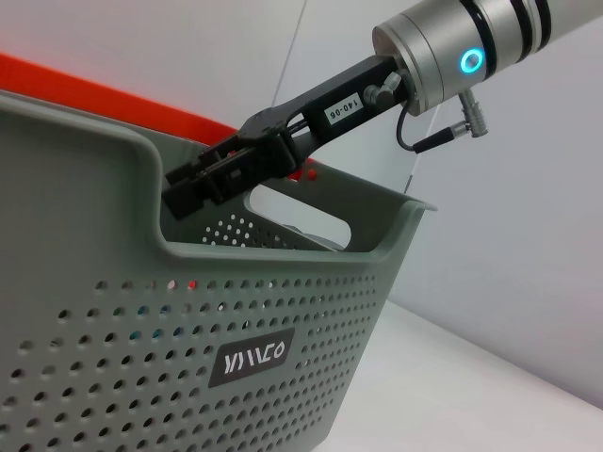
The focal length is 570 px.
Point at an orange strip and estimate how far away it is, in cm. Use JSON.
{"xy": [24, 77], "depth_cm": 39.9}
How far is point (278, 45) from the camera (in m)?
0.584
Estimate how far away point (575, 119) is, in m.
0.819
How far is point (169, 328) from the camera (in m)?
0.226
